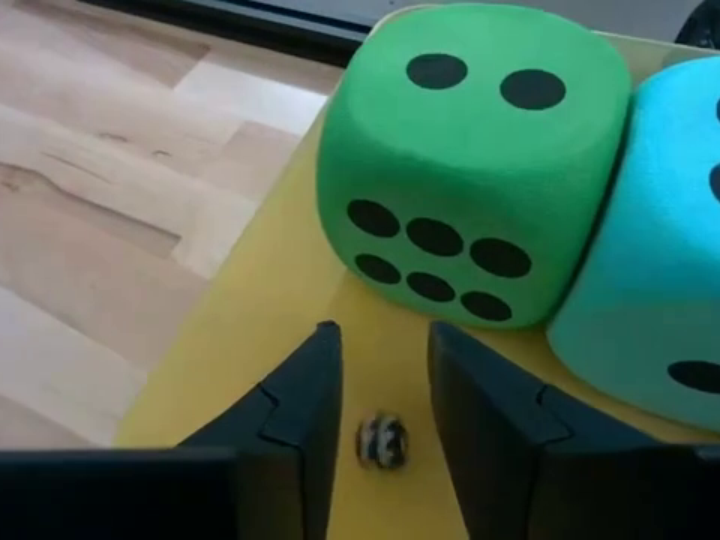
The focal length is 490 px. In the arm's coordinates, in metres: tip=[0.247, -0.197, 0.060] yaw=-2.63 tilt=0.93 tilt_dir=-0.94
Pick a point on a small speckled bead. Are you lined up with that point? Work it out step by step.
Small speckled bead: pixel (381, 440)
Where the gripper would land if it went straight down: (411, 428)
Error right in the picture ≈ -0.009 m
Error up in the picture ≈ -0.004 m
Picture right, in the arm's axes = (cos(yaw), sin(yaw)) = (cos(-2.63), sin(-2.63)) = (-0.872, -0.490)
Picture up, in the arm's axes = (-sin(yaw), cos(yaw)) = (0.490, -0.872)
Move = error right · picture right + error up · picture up = -0.009 · (-0.872, -0.490) + (-0.004) · (0.490, -0.872) = (0.006, 0.008) m
Target = tip + move = (0.247, -0.197) + (0.006, 0.008) = (0.253, -0.189) m
Distance to move = √(0.006² + 0.008²) = 0.010 m
Lined up (within 0.02 m)? 0.010 < 0.02, so yes
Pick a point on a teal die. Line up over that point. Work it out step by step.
Teal die: pixel (696, 257)
Where the gripper would land if it went straight down: (411, 428)
Error right in the picture ≈ 0.067 m
Error up in the picture ≈ 0.016 m
Picture right, in the arm's axes = (cos(yaw), sin(yaw)) = (cos(-2.63), sin(-2.63)) = (-0.872, -0.490)
Picture up, in the arm's axes = (-sin(yaw), cos(yaw)) = (0.490, -0.872)
Move = error right · picture right + error up · picture up = 0.067 · (-0.872, -0.490) + 0.016 · (0.490, -0.872) = (-0.051, -0.047) m
Target = tip + move = (0.247, -0.197) + (-0.051, -0.047) = (0.196, -0.244) m
Distance to move = √((-0.051)² + (-0.047)²) = 0.069 m
Lined up to begin with (within 0.02 m)? 0.069 ≥ 0.02, so no
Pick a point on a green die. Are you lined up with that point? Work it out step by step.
Green die: pixel (473, 165)
Where the gripper would land if it went straight down: (411, 428)
Error right in the picture ≈ 0.022 m
Error up in the picture ≈ 0.044 m
Picture right, in the arm's axes = (cos(yaw), sin(yaw)) = (cos(-2.63), sin(-2.63)) = (-0.872, -0.490)
Picture up, in the arm's axes = (-sin(yaw), cos(yaw)) = (0.490, -0.872)
Move = error right · picture right + error up · picture up = 0.022 · (-0.872, -0.490) + 0.044 · (0.490, -0.872) = (0.002, -0.049) m
Target = tip + move = (0.247, -0.197) + (0.002, -0.049) = (0.249, -0.246) m
Distance to move = √(0.002² + (-0.049)²) = 0.049 m
Lined up (within 0.02 m)? 0.049 ≥ 0.02, so no
